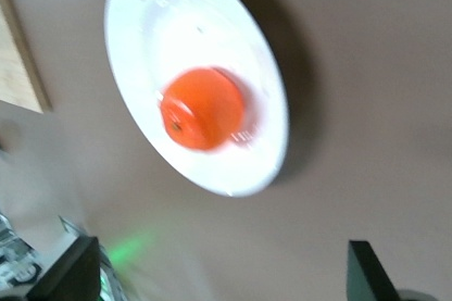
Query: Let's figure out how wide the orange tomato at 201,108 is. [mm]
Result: 70 mm.
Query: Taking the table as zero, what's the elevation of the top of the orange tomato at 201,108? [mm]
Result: 67 mm.
